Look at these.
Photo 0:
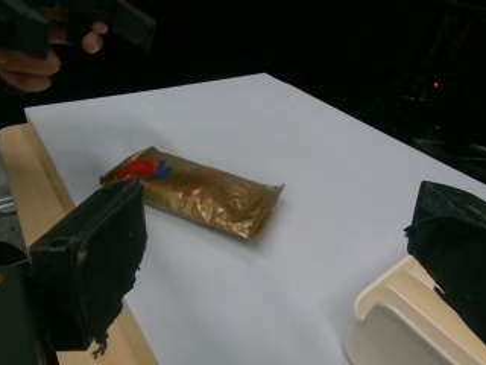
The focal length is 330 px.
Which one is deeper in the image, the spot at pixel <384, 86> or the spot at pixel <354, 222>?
The spot at pixel <384, 86>
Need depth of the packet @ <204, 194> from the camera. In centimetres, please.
35.1 cm
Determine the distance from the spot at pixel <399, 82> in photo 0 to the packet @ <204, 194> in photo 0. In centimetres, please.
160.3 cm
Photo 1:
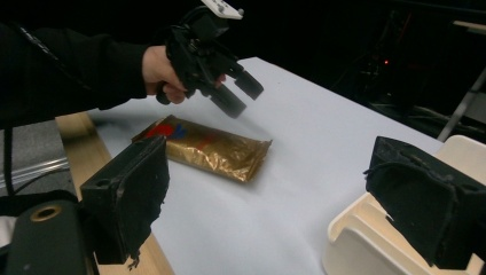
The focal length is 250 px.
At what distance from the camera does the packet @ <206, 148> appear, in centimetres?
34.9 cm
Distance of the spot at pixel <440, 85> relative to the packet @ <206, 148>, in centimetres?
215.8 cm
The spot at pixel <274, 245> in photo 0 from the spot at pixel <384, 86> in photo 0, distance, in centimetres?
159.1 cm
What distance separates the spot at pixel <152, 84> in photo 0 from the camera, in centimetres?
140.1 cm
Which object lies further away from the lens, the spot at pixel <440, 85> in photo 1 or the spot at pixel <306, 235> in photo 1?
The spot at pixel <440, 85> in photo 1
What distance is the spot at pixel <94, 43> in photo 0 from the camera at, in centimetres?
29.0 cm
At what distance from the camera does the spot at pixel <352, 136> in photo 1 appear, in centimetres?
45.5 cm
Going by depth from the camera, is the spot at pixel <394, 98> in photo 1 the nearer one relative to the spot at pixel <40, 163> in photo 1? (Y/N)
N
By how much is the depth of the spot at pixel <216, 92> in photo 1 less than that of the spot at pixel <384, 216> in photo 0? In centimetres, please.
10.6 cm
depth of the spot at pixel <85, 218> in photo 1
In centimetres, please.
6.1 cm
